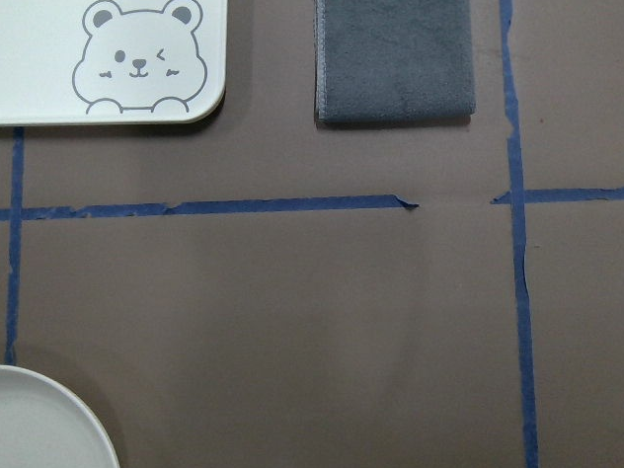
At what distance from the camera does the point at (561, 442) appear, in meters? 0.327
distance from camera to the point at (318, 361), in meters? 0.345
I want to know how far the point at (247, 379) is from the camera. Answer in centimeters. 34.8
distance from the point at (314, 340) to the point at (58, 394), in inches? 7.6
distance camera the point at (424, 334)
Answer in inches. 13.4
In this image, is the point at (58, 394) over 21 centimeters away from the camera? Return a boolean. True
